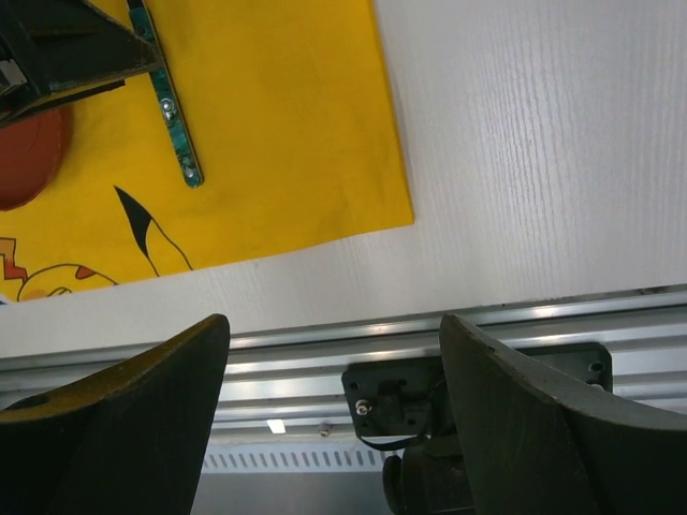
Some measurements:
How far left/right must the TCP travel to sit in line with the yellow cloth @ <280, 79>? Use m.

left 0.036 m

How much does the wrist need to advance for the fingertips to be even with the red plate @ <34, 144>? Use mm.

~190 mm

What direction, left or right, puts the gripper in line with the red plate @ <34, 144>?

left

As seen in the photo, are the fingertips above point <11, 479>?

yes

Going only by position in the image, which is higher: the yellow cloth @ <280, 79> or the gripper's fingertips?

the yellow cloth @ <280, 79>

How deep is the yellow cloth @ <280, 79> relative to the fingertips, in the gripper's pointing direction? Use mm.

~182 mm

